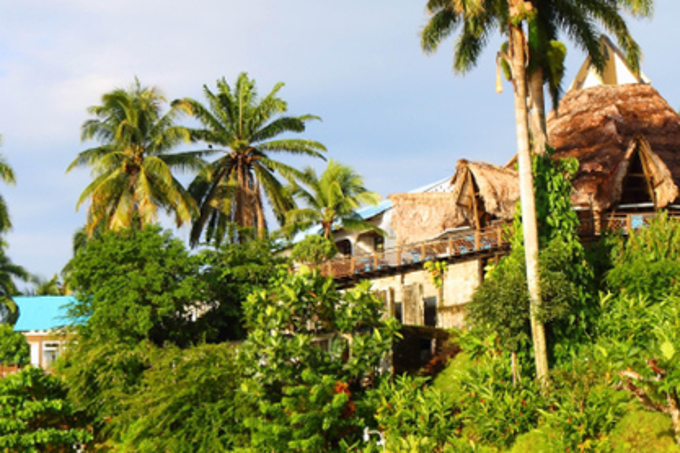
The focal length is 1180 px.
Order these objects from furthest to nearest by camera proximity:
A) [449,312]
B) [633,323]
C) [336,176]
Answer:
1. [336,176]
2. [449,312]
3. [633,323]

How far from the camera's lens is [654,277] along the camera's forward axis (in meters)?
42.3

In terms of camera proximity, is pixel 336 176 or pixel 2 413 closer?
pixel 2 413

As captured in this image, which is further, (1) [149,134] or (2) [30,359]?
(2) [30,359]

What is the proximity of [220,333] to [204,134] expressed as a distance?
33.6 ft

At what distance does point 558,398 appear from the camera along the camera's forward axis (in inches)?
1524

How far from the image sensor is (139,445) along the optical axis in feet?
147

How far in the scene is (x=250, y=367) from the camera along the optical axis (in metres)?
40.7

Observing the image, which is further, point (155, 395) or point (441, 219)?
point (441, 219)

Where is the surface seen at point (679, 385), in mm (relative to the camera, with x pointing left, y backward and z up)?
(-9247, -33477, -4333)

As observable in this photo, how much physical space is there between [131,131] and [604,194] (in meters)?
21.8

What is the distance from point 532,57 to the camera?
1730 inches

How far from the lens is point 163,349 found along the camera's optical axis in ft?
153

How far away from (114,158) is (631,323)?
87.6ft

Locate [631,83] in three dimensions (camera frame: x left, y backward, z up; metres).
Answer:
(-13.86, -57.34, 6.83)

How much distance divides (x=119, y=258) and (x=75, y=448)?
8.05m

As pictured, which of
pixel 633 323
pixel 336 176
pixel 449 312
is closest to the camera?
pixel 633 323

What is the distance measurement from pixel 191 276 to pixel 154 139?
30.4ft

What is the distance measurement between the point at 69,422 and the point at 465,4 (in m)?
24.3

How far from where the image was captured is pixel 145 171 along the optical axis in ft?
179

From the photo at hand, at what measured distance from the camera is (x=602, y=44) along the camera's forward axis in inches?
2110

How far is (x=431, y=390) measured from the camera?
4037 cm

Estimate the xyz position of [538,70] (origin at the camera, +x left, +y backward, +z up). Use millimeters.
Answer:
(-7373, -44423, 5807)
